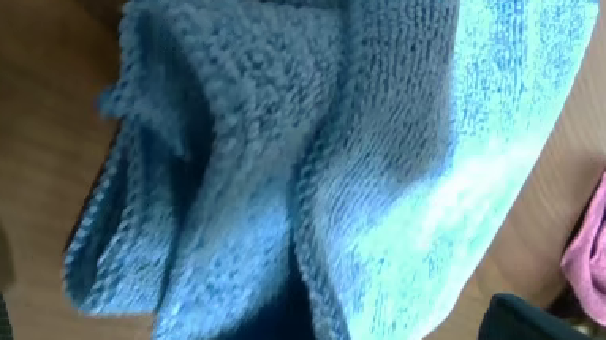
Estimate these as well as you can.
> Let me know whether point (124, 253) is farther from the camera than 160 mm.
No
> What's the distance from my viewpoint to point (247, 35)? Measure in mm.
84
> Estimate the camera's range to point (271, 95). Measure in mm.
85
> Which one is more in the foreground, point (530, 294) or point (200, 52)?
point (200, 52)
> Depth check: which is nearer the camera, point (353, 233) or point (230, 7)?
point (230, 7)
